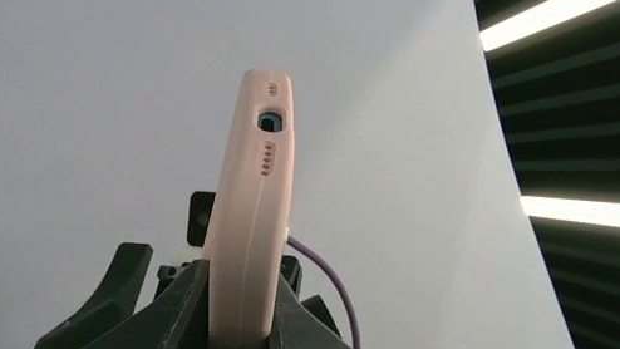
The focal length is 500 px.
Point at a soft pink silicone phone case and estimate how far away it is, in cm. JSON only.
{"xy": [247, 229], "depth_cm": 9.2}
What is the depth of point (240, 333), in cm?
9.5
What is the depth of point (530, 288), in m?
0.87
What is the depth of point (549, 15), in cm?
210.5
